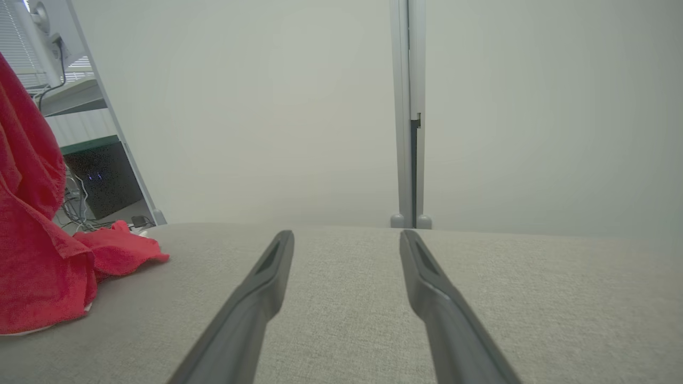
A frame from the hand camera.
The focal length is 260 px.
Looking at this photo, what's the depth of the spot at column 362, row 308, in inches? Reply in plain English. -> The range from the camera to the spot at column 362, row 308 is 10 in.
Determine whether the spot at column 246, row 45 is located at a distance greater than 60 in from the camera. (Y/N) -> N.
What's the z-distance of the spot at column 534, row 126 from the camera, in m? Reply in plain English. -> The camera sees the spot at column 534, row 126 at a depth of 0.53 m.
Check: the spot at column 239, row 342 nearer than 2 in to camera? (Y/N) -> N.
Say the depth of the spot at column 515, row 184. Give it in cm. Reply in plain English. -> From the viewpoint of this photo, the spot at column 515, row 184 is 59 cm away.
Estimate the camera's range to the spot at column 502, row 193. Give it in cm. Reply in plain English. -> Relative to the camera, the spot at column 502, row 193 sits at a depth of 61 cm.
